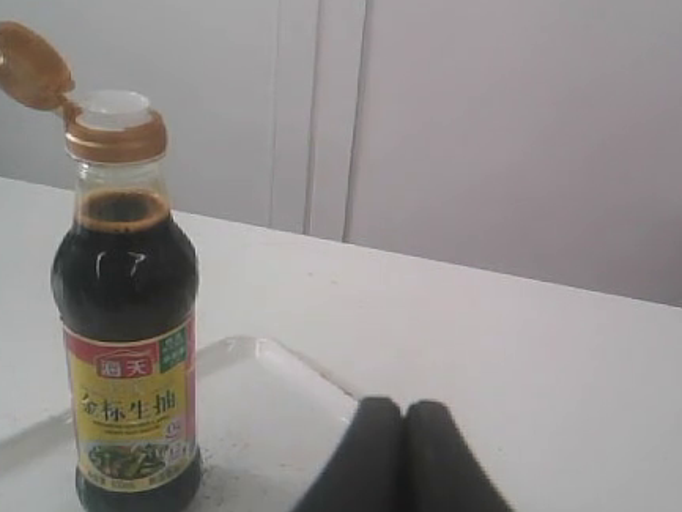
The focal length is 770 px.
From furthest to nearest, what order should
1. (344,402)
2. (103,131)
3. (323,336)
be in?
(323,336) > (344,402) > (103,131)

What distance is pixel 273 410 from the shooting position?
0.529 metres

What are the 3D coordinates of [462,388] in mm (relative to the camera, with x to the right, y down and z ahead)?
(89, 97, 565)

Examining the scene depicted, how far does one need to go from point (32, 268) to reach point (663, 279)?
2.764ft

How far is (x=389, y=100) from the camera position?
43.54 inches

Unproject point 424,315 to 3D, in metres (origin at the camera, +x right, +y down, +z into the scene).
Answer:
(0.069, 0.050, 0.642)

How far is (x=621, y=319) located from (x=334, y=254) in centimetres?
26.3

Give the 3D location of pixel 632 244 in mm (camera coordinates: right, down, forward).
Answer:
(417, -16, 1086)

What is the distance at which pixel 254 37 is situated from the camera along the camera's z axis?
112.7cm

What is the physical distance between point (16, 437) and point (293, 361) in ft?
0.591

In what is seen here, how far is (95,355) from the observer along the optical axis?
37.1cm

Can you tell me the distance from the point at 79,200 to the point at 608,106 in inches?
32.42

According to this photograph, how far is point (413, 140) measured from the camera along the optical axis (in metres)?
1.120

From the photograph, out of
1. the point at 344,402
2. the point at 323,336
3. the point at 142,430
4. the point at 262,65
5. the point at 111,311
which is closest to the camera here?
the point at 111,311

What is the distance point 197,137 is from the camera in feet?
4.033

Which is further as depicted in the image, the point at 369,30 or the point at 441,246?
the point at 441,246

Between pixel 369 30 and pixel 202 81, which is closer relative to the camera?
pixel 369 30

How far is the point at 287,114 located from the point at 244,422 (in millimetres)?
726

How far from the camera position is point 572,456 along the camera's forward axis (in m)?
0.511

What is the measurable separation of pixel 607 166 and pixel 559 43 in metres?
0.181

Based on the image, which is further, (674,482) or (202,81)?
(202,81)

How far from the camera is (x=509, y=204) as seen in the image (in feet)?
3.655

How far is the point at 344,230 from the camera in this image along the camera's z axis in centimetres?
123.9
